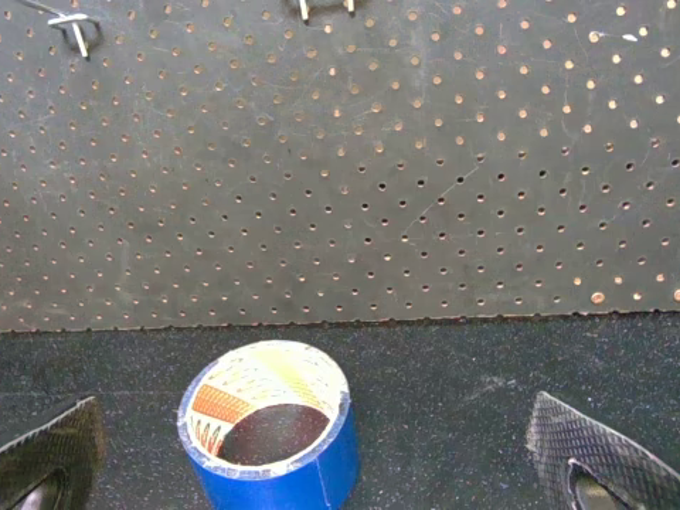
Tell me the distance from the viewpoint to pixel (648,292). A rough figure will do. Around 32 cm.
Tell me the distance from the viewpoint to pixel (367,153). A rough figure will do. Around 31 cm.
Tell me the distance from the viewpoint to pixel (364,72). A rough figure will do. Around 29 cm.
Tell me the distance from the viewpoint to pixel (82,306). A rough figure will do. Around 38 cm.
Tell me the distance from the viewpoint to pixel (607,438). A rough figure will do. Around 8 cm.
